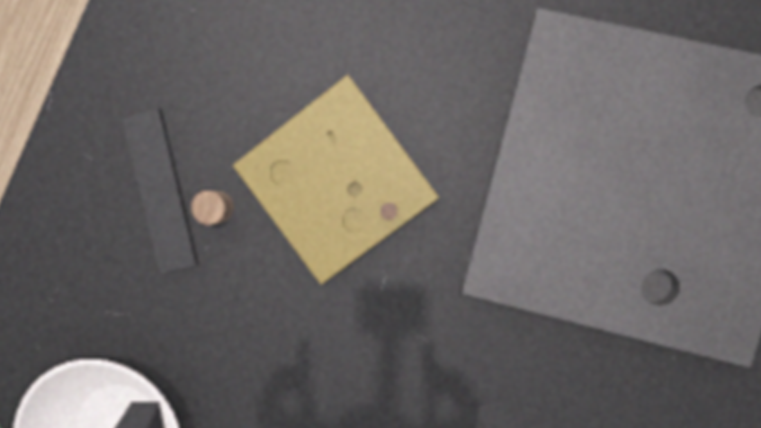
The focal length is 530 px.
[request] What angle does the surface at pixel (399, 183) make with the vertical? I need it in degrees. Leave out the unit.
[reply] 90
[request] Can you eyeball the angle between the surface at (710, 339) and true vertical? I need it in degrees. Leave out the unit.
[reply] 90
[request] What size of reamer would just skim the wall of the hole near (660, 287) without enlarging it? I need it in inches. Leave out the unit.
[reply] 1
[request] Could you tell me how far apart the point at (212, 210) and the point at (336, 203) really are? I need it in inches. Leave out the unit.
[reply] 4
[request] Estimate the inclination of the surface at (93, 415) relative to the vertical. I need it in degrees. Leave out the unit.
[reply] 89
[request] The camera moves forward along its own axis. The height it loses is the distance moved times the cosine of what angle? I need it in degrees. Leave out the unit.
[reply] 4
